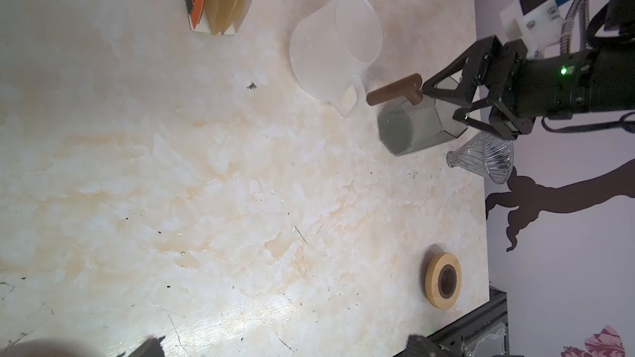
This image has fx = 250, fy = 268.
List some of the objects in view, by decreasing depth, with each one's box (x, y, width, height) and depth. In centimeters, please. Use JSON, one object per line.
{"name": "wooden ring", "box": [425, 253, 37, 57], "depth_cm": 48.9}
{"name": "clear glass container", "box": [378, 77, 90, 79], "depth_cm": 39.7}

